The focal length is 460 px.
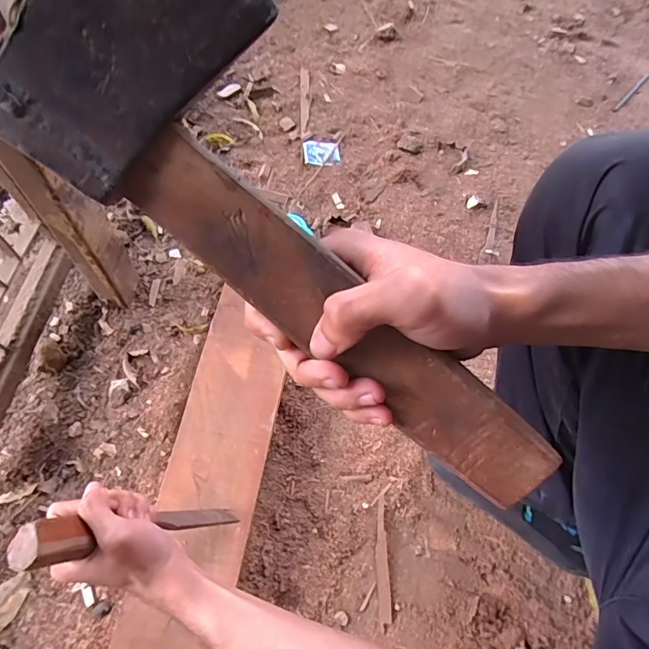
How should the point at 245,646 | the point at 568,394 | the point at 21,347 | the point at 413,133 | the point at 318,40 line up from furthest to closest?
the point at 318,40, the point at 413,133, the point at 21,347, the point at 568,394, the point at 245,646

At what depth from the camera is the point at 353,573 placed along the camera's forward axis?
1.848 feet

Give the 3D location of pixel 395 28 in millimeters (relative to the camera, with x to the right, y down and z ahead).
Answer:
(164, -677, 1072)

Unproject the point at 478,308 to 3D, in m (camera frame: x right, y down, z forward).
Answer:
(0.072, -0.008, 0.216)

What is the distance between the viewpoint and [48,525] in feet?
1.084

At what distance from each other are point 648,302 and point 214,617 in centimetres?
36.5

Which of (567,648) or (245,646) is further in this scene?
(567,648)

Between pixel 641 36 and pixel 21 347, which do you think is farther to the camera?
pixel 641 36

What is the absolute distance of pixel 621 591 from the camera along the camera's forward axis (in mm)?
409

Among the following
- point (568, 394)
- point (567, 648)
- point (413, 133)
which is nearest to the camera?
point (568, 394)

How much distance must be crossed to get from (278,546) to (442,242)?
0.548 m

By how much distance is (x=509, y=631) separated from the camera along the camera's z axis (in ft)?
1.787

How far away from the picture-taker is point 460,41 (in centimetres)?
105.8

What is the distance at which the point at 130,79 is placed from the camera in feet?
0.576

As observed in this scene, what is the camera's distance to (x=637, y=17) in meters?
1.135

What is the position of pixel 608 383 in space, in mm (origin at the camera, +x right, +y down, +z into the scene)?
(230, 47, 370)

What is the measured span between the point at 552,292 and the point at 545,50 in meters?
1.103

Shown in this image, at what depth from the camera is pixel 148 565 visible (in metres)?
0.361

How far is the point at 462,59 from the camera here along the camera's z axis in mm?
1041

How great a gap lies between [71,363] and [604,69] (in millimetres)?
1217

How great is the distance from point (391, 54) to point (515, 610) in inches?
41.92

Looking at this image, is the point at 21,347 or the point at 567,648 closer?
the point at 567,648

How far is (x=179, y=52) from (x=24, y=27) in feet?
0.174
